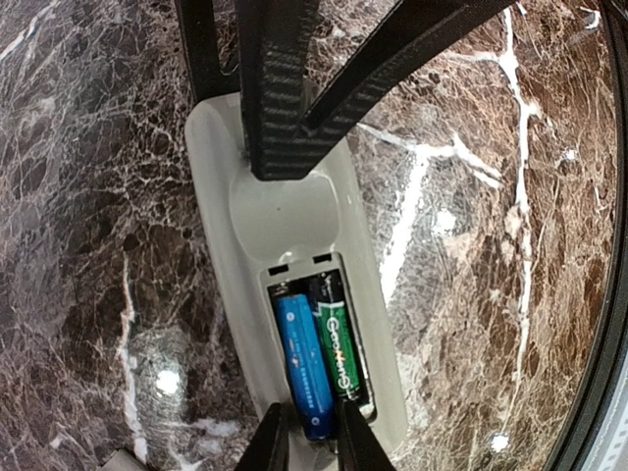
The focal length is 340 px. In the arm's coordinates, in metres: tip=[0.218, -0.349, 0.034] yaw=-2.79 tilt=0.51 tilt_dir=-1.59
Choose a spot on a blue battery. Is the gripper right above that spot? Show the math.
Blue battery: pixel (312, 396)
Where the gripper would land: (301, 389)
Gap right in the picture: about -0.001 m
Gap up in the picture: about 0.009 m, ignoring height (the point only appears below the landing spot because of the viewpoint)
Picture right, in the arm's axes = (cos(yaw), sin(yaw)) = (cos(-2.79), sin(-2.79)) = (-0.939, -0.344)
Picture up, in the arm's axes = (-sin(yaw), cos(yaw)) = (0.344, -0.939)
Move = gap right * picture right + gap up * picture up = -0.001 * (-0.939, -0.344) + 0.009 * (0.344, -0.939) = (0.004, -0.008) m
Target = tip + move = (0.218, -0.349) + (0.004, -0.008) = (0.222, -0.357) m
Length of the move = sqrt(0.004^2 + (-0.008)^2) = 0.009 m
Lined up (within 0.02 m)? 0.009 < 0.02, so yes
